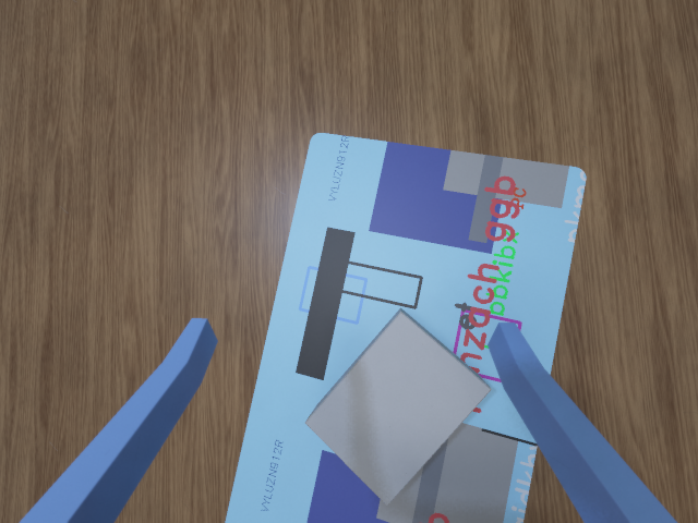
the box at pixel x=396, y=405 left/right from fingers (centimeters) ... right 2.8
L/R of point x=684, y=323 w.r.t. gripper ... right
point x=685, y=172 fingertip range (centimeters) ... 26.2
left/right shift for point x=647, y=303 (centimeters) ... right 19.5
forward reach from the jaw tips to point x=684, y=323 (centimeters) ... 6.8
